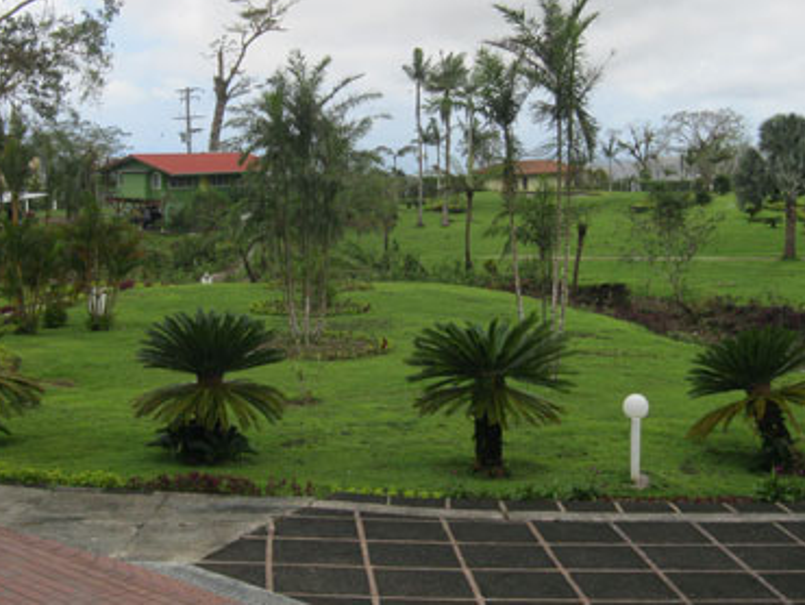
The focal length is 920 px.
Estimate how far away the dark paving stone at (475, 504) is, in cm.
724.6
